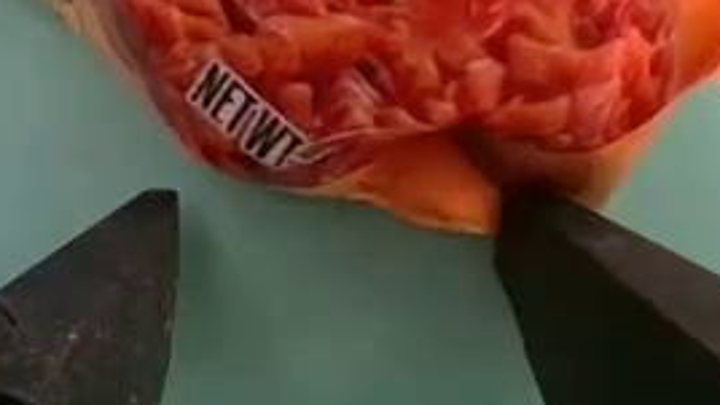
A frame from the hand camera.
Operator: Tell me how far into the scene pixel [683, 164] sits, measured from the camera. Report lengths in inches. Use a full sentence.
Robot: From where the picture was taken, pixel [683, 164] is about 4 inches away.
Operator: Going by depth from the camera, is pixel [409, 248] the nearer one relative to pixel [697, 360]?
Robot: no
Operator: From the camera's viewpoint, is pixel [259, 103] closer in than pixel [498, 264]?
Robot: yes
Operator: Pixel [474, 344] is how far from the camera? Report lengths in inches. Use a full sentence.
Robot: The camera sees pixel [474, 344] at a depth of 4 inches.
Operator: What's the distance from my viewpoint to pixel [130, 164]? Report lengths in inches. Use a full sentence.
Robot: In camera coordinates, pixel [130, 164] has a depth of 4 inches.
